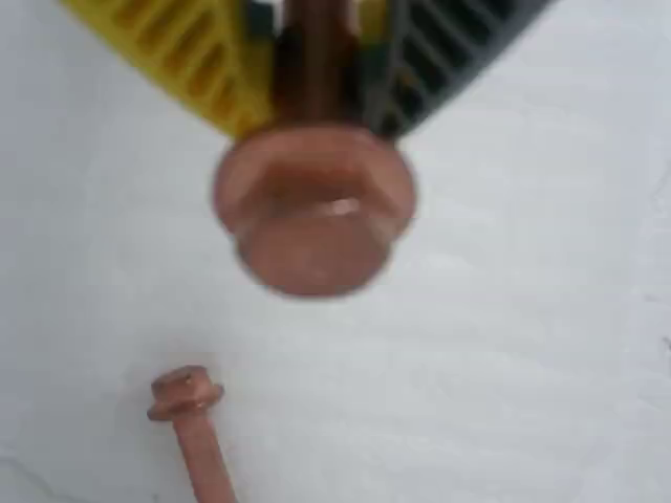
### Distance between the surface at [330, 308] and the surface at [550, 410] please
5.0 in.

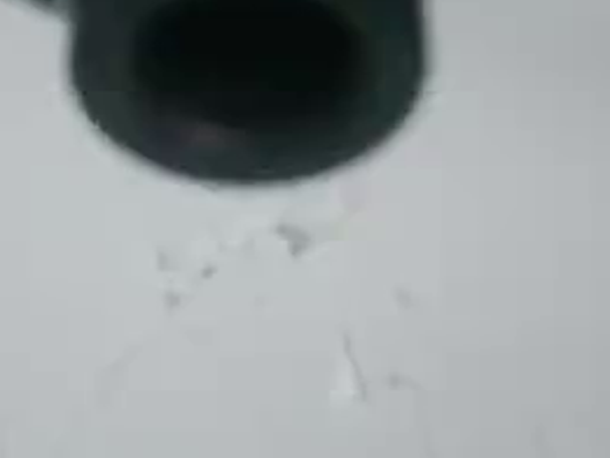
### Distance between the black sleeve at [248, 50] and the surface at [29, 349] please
6.9 in.

